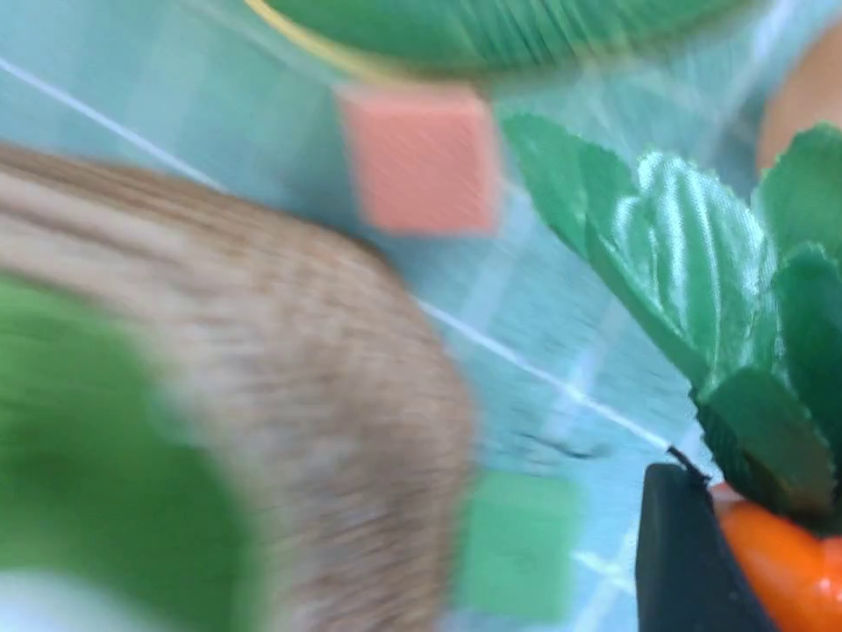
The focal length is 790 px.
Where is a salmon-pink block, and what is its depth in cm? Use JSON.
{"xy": [423, 158], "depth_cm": 20.5}
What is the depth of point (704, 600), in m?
0.079
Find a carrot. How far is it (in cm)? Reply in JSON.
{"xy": [826, 570], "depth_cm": 9.0}
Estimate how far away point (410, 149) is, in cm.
20.4
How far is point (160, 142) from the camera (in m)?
0.255
